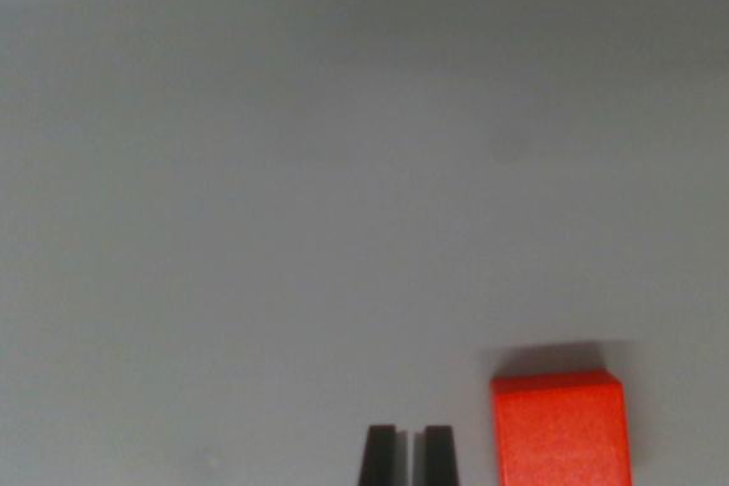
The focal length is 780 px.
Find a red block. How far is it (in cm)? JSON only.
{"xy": [562, 435], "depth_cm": 27.0}
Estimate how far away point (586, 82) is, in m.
0.29
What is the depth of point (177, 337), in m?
0.29
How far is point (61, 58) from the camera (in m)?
0.29
